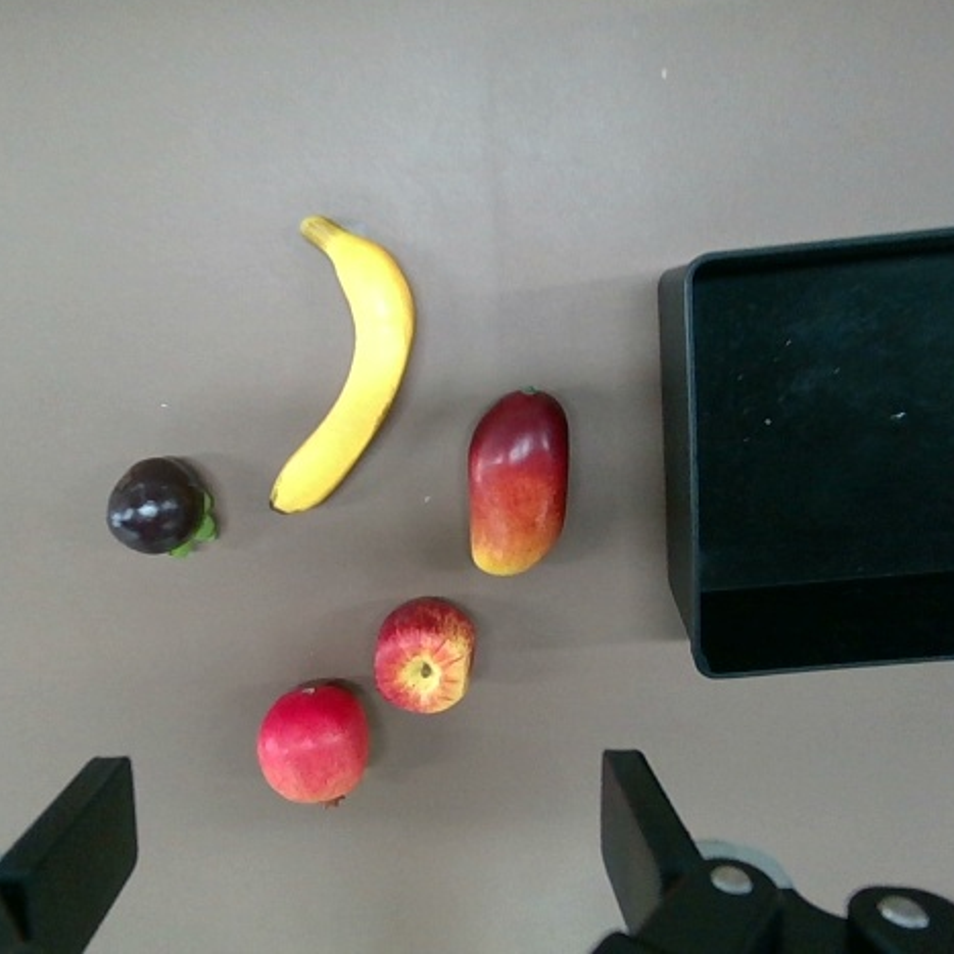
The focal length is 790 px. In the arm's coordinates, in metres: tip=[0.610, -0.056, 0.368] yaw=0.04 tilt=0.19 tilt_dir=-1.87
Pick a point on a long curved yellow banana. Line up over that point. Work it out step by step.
Long curved yellow banana: pixel (378, 295)
Spot straight below the gripper: (442, 414)
Offset right in the picture ≈ -0.037 m
Offset up in the picture ≈ 0.080 m
Picture right, in the arm's axes = (cos(yaw), sin(yaw)) = (cos(0.04), sin(0.04)) = (0.999, 0.040)
Picture up, in the arm's axes = (-sin(yaw), cos(yaw)) = (-0.040, 0.999)
Move = offset right × picture right + offset up × picture up = -0.037 × (0.999, 0.040) + 0.080 × (-0.040, 0.999) = (-0.040, 0.078) m
New position = tip + move = (0.610, -0.056) + (-0.040, 0.078) = (0.570, 0.022) m
Distance to move = √((-0.040)² + 0.078²) = 0.088 m
Already lined up (within 0.02 m)? 0.088 ≥ 0.02, so no
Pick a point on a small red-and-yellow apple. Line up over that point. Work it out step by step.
Small red-and-yellow apple: pixel (427, 636)
Spot straight below the gripper: (442, 414)
Offset right in the picture ≈ -0.009 m
Offset up in the picture ≈ -0.133 m
Picture right, in the arm's axes = (cos(yaw), sin(yaw)) = (cos(0.04), sin(0.04)) = (0.999, 0.040)
Picture up, in the arm's axes = (-sin(yaw), cos(yaw)) = (-0.040, 0.999)
Move = offset right × picture right + offset up × picture up = -0.009 × (0.999, 0.040) + (-0.133) × (-0.040, 0.999) = (-0.004, -0.133) m
New position = tip + move = (0.610, -0.056) + (-0.004, -0.133) = (0.606, -0.189) m
Distance to move = √((-0.004)² + (-0.133)²) = 0.133 m
Already lined up (within 0.02 m)? 0.133 ≥ 0.02, so no
